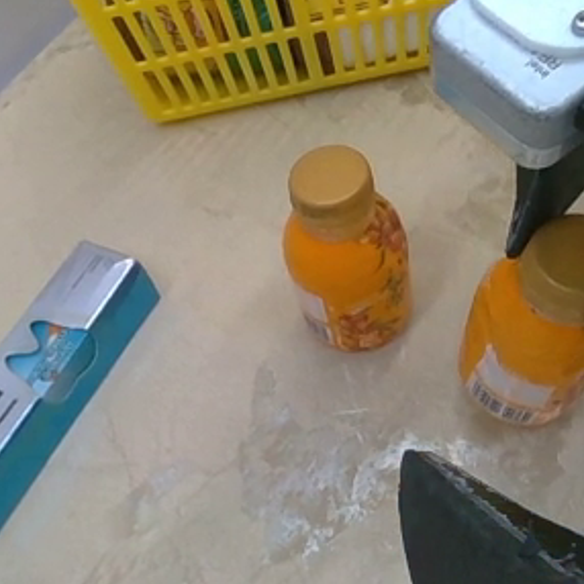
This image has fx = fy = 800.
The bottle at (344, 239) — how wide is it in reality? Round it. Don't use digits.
six centimetres

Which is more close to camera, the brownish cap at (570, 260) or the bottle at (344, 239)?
the brownish cap

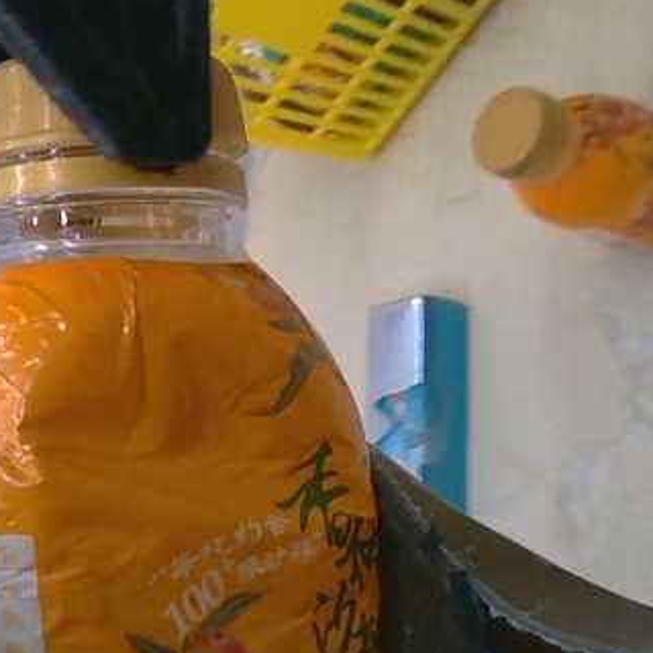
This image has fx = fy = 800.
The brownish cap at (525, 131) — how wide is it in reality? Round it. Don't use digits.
four centimetres

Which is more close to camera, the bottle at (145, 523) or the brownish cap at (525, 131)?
the bottle

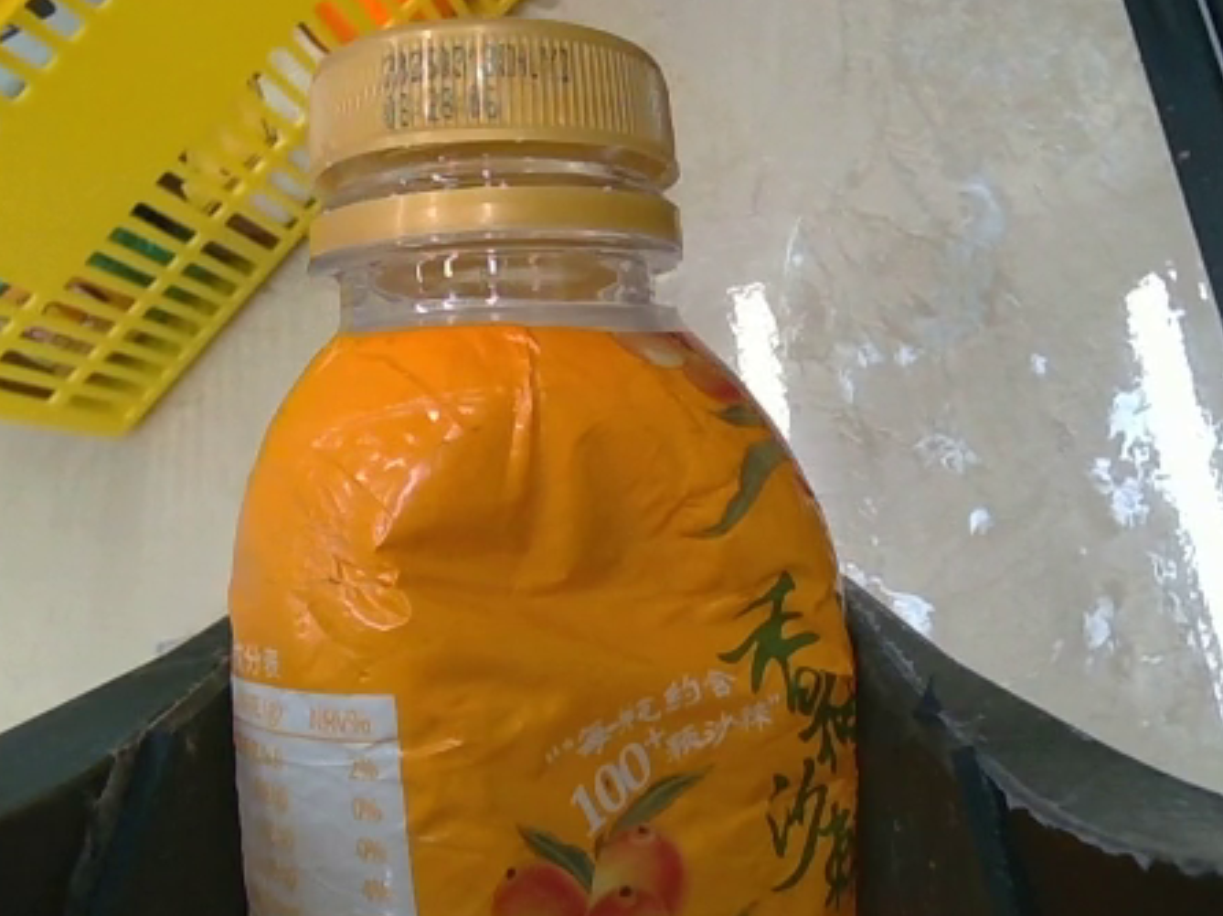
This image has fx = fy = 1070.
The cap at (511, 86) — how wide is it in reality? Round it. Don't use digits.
two centimetres

